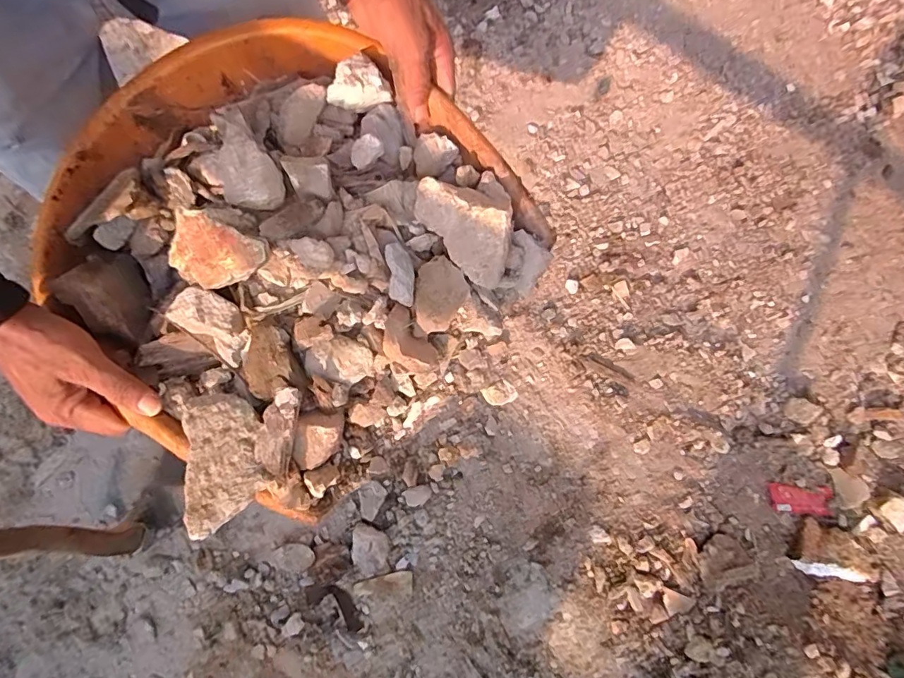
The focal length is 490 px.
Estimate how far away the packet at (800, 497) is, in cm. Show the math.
Endpoints: (768, 492), (831, 499)
Physical size ~ 13.8 cm
Size in the image = sqrt((831 - 768)**2 + (499 - 492)**2) = 63 px
Depth = focal length * physical size / size in the image = 490 * 13.8 / 63 = 107.3 cm
